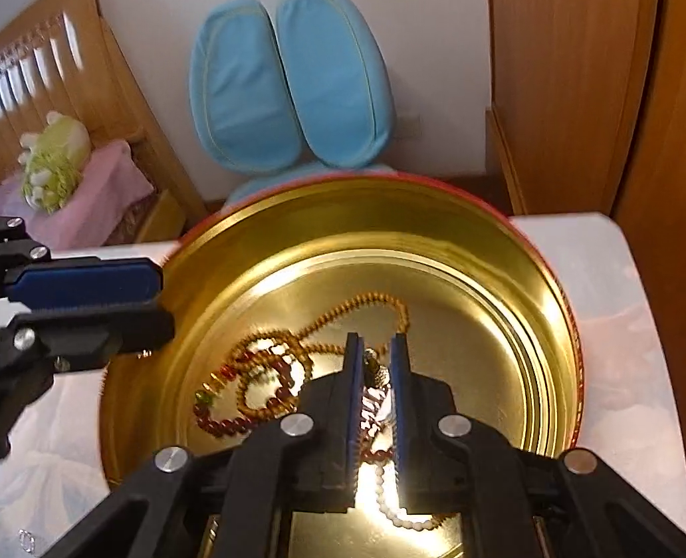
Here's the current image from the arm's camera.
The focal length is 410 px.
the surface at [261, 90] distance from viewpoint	0.772 meters.
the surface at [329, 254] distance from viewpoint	0.321 meters.
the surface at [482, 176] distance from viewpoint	1.300 meters.
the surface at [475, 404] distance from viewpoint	0.235 meters.
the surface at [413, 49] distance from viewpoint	0.961 meters.
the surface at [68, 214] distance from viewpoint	0.934 meters.
